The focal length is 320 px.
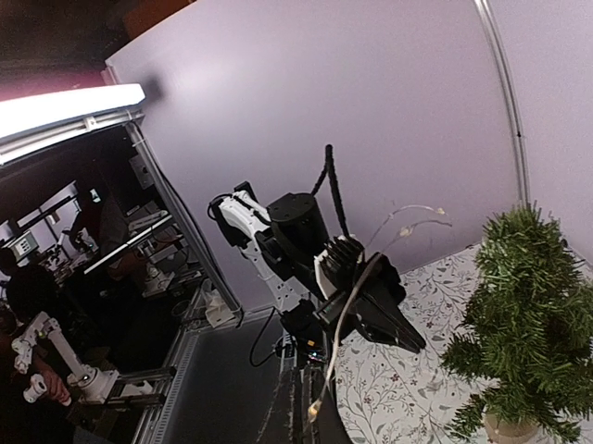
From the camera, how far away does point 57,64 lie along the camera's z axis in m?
2.13

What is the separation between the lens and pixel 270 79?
2.438 feet

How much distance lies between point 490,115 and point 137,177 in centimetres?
110.6

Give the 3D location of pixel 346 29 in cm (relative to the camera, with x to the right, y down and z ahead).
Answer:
(12.2, -47.8, 68.4)

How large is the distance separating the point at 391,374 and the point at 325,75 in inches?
28.52

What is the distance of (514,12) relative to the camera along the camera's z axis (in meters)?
0.53

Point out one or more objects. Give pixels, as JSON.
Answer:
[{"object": "string", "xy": [315, 407]}]

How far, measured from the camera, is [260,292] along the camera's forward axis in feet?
3.33

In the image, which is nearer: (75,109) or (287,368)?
(75,109)

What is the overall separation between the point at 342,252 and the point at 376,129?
624mm

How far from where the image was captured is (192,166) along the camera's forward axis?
0.84m

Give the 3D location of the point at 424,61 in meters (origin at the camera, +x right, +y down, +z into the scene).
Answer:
(0.332, -0.417, 0.711)

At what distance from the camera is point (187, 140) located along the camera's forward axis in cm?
80.9

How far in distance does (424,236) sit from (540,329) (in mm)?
717

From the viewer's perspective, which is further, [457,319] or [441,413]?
[457,319]

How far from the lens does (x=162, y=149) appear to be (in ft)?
2.69

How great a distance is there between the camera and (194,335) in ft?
3.42

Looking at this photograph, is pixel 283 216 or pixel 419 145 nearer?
pixel 283 216
